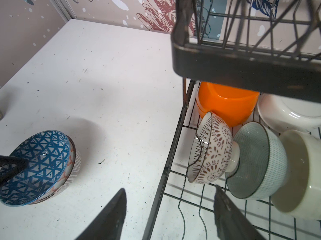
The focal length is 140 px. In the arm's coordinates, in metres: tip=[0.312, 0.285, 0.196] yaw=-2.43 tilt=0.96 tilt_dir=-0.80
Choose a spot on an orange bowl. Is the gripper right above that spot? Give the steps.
Orange bowl: pixel (226, 104)
Where the gripper would land: (176, 194)
Offset right in the image ≈ 0.091 m
Offset up in the image ≈ 0.127 m
Image right, in the arm's axes = (cos(yaw), sin(yaw)) = (cos(-2.43), sin(-2.43)) = (-0.757, -0.653)
Image up, in the arm's axes = (-sin(yaw), cos(yaw)) = (0.653, -0.757)
Move = offset right * image right + offset up * image up = 0.091 * (-0.757, -0.653) + 0.127 * (0.653, -0.757) = (0.014, -0.156) m
Target = tip + move = (0.312, 0.285) + (0.014, -0.156) = (0.326, 0.129) m
Length of the move = sqrt(0.014^2 + (-0.156)^2) = 0.157 m
Lined up (within 0.02 m)? 0.157 >= 0.02, so no
